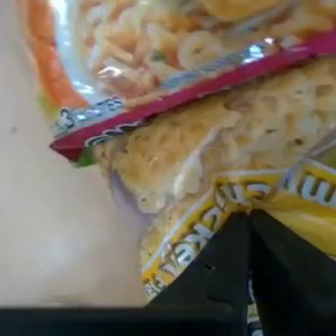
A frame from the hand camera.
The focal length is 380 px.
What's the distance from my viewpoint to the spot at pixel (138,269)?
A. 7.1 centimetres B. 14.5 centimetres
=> B
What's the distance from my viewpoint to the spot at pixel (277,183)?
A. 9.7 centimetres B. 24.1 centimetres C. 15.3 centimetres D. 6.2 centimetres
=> A
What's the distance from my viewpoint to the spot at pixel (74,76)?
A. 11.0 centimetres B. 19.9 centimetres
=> A
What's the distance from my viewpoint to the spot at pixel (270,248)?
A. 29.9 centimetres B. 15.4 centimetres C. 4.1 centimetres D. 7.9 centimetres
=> D
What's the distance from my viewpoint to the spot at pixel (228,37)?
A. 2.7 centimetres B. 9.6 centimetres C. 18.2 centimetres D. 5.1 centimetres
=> B
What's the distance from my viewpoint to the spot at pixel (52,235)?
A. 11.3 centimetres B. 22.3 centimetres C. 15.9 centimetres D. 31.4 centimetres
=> C
